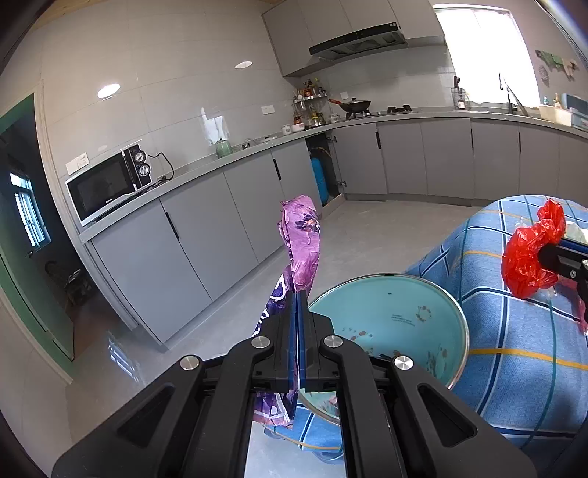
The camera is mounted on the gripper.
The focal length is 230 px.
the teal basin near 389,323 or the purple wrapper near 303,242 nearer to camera The purple wrapper.
